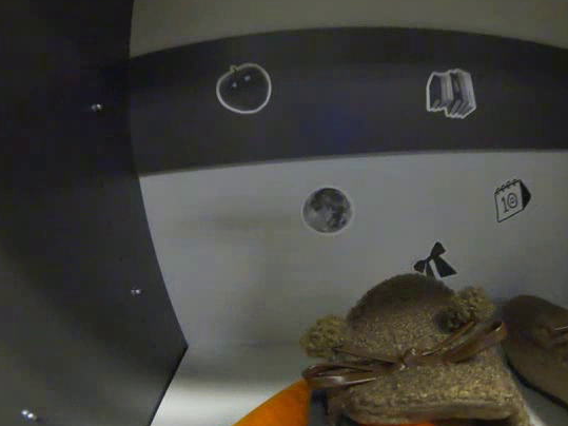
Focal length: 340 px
From the look of it, the point at <371, 193> is 269 mm from the camera.
The point at <289, 357> has a depth from the camera of 305 mm.
A string stretched from the point at <399, 96> to the point at <371, 193> would measure 94 mm.
Along the camera's viewing axis, the point at <430, 136> is 250 mm out.
Checking the point at <399, 96> against the point at <148, 253>, the one with less depth is the point at <399, 96>.
The distance from the camera to the point at <534, 411> is 167 mm.
